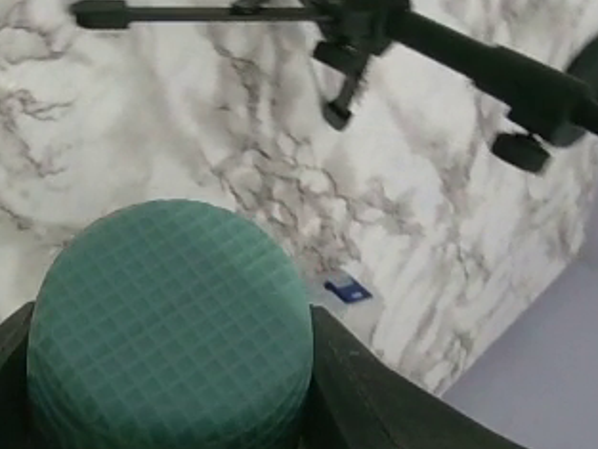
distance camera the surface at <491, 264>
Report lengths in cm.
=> roughly 79.5cm
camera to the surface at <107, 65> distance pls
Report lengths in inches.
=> roughly 12.4in
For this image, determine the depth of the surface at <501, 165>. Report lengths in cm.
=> roughly 67.4cm
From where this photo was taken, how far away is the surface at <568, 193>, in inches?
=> roughly 33.5in
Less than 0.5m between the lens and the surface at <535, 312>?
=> no
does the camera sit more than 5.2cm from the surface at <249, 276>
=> yes
